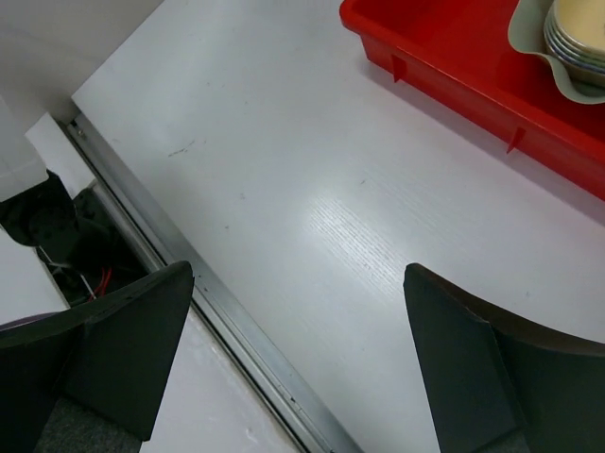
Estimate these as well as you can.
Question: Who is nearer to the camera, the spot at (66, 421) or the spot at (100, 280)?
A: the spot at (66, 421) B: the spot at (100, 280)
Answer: A: the spot at (66, 421)

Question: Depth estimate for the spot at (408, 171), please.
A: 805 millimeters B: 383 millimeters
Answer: B: 383 millimeters

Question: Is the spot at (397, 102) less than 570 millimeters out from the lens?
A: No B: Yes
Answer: B: Yes

